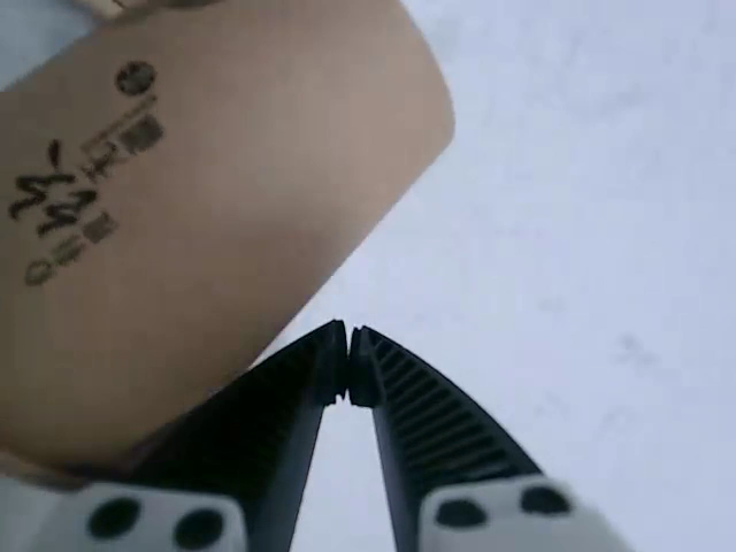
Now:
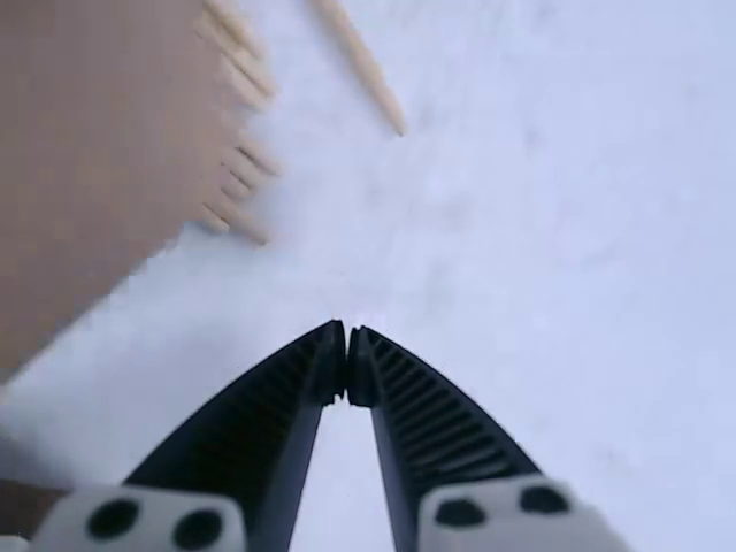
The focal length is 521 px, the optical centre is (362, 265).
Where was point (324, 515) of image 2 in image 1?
hidden
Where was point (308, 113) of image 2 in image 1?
out of view
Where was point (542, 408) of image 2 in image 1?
[550, 293]
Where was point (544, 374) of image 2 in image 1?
[553, 253]
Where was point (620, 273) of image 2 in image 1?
[644, 130]
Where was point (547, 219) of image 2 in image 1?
[556, 62]
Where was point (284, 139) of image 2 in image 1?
out of view
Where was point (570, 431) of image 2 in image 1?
[584, 318]
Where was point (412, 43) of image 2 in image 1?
out of view
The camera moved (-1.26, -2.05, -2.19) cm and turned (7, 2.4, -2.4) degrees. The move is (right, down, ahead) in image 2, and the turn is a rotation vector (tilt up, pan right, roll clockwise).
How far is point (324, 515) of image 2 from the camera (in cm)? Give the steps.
Match in image 1: hidden, so can't triangulate
Estimated depth ≈ 17.8 cm
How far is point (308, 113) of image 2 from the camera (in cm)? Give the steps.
Match in image 1: out of view, so can't triangulate
Estimated depth ≈ 14.7 cm
